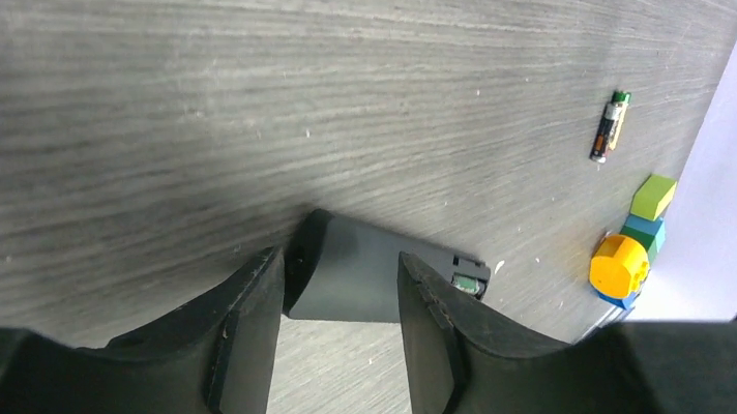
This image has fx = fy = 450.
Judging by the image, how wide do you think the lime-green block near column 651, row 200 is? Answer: About 3.6 centimeters
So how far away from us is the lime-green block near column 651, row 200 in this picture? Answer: About 46.9 centimeters
